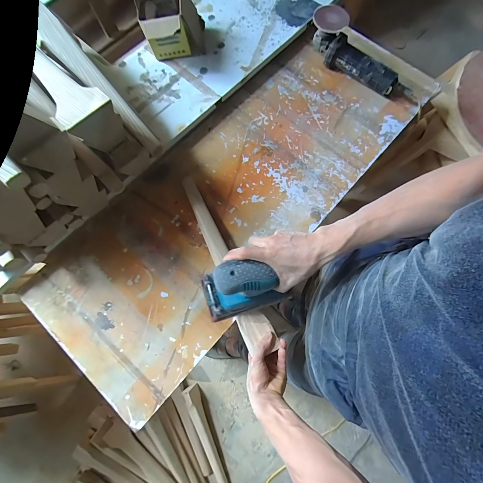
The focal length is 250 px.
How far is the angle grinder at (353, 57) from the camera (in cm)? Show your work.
Edges: (315, 9), (386, 97)
Actual span ≈ 32.2 cm
Apparent span = √((386 − 315)² + (97 − 9)²) = 113 px
Distance = focal length × actual span ÷ apparent span = 250 × 32.2 ÷ 113 = 71.2 cm
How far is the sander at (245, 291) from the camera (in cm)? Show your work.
Edges: (204, 296), (276, 273)
Actual span ≈ 14.0 cm
Apparent span = √((276 − 204)² + (296 − 273)²) = 76 px
Distance = focal length × actual span ÷ apparent span = 250 × 14.0 ÷ 76 = 46.1 cm
